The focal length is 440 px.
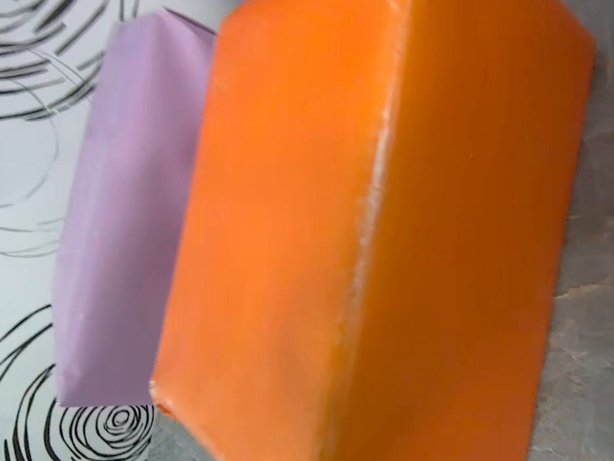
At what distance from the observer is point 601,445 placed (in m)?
0.147

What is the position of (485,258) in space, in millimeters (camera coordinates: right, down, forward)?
(58, 9, 138)

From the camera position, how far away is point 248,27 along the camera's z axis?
0.658ft

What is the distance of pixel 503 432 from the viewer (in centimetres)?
15.3

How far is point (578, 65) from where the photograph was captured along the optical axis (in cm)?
16.7

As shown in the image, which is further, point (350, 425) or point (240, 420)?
point (240, 420)

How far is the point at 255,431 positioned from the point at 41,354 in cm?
48.2

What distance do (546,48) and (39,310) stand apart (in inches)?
21.49

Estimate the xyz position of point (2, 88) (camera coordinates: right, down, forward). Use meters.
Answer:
(-0.307, -0.133, 0.481)

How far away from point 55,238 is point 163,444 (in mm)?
246

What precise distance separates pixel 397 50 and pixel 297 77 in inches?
1.85

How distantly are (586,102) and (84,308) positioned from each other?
0.957ft

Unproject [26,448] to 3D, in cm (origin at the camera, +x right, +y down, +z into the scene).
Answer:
(-32.0, 23.6, 51.5)

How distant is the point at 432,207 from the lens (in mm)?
122

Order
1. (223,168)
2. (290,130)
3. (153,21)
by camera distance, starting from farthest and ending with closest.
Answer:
(153,21) → (223,168) → (290,130)

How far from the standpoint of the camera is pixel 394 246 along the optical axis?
115mm

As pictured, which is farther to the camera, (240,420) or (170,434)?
(170,434)

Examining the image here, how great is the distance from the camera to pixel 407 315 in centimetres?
11.9

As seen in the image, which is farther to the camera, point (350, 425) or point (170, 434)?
point (170, 434)

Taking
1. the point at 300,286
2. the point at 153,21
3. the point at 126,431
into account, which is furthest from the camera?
the point at 126,431

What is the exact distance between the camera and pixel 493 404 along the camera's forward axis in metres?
0.148

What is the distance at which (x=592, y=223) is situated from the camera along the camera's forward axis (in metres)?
0.166

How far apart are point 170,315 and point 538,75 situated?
0.596 feet
